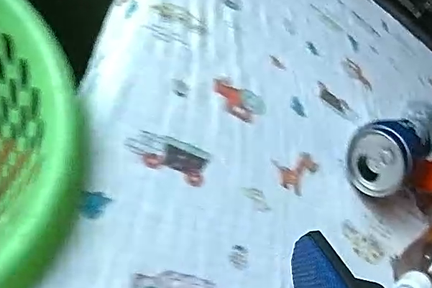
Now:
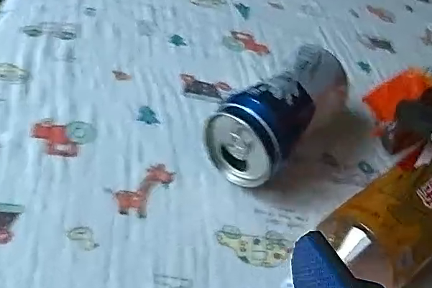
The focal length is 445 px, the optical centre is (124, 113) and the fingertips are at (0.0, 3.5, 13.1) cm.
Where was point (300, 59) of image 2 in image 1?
[427, 111]
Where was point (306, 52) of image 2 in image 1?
[427, 107]
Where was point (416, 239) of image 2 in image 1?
out of view
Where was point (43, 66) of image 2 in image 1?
[216, 25]
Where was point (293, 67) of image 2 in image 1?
[425, 115]
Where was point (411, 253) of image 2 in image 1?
out of view
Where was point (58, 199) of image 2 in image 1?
[238, 157]
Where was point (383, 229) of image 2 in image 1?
out of view
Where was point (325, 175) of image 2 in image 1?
[403, 205]
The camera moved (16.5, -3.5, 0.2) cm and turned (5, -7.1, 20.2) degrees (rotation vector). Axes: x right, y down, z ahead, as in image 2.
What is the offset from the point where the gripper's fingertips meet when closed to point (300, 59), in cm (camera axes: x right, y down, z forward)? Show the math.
Same point in image 1: (427, 111)
Lens distortion: too large to triangulate
Depth by eye ≈ 28.6 cm
Right of the camera ≈ 12.0 cm
Down from the camera ≈ -3.7 cm
From the fingertips = (right, down, depth) − fingertips = (12.0, -3.7, 28.6) − (0.0, 3.5, 13.1) = (12.0, -7.2, 15.5) cm
Is that point where the fingertips would close? no
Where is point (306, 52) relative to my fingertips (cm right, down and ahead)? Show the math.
Same point in image 1: (427, 107)
Lens distortion: too large to triangulate
Depth by eye ≈ 29.5 cm
Right of the camera ≈ 12.9 cm
Down from the camera ≈ -4.3 cm
From the fingertips = (right, down, depth) − fingertips = (12.9, -4.3, 29.5) − (0.0, 3.5, 13.1) = (12.9, -7.8, 16.4) cm
Is that point where the fingertips would close? no
